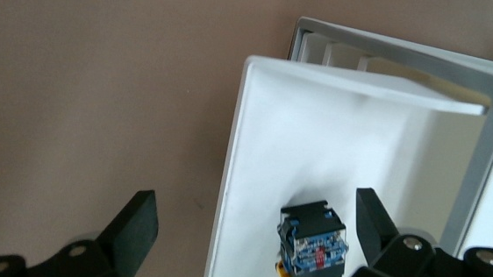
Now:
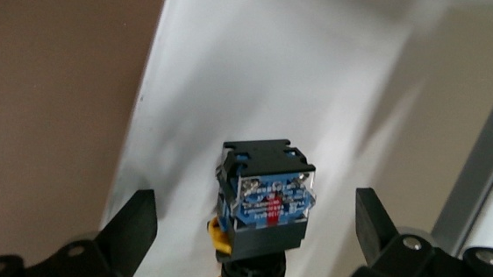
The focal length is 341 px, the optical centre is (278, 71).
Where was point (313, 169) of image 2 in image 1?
[344, 227]
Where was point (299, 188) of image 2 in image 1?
[336, 241]
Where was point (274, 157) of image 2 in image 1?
[317, 220]
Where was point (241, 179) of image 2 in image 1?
[296, 240]
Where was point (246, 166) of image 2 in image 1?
[298, 231]
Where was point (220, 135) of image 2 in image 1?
[278, 204]
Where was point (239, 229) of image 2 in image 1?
[297, 272]
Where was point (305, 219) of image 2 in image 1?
[343, 261]
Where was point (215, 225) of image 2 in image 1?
[280, 266]
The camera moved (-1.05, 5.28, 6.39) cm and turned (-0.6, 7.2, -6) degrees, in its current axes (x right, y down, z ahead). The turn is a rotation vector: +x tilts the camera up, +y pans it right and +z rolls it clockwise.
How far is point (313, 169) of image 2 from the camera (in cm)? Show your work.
Same point in image 1: (344, 227)
Lens distortion: small
With the camera's turn undone = (344, 227) rotated by (0.6, -7.2, 6) degrees = (284, 224)
Parallax in y = 224 - 169 = 55 px
Pixels from centre = 224 - 71 = 153 px
Depth = (focal length * move down - pixels from centre * move ahead) / parallax = (341 * 5.28 - 153 * 6.39) / 55 = (1800.48 - 977.67) / 55 = 822.81 / 55 = 15.0 cm
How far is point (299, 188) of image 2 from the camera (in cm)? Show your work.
Same point in image 1: (336, 241)
Lens distortion: small
With the camera's turn undone = (336, 241) rotated by (0.6, -7.2, 6) degrees = (275, 238)
Parallax in y = 238 - 188 = 50 px
Pixels from centre = 238 - 71 = 167 px
Depth = (focal length * move down - pixels from centre * move ahead) / parallax = (341 * 5.28 - 167 * 6.39) / 50 = (1800.48 - 1067.13) / 50 = 733.35 / 50 = 14.7 cm
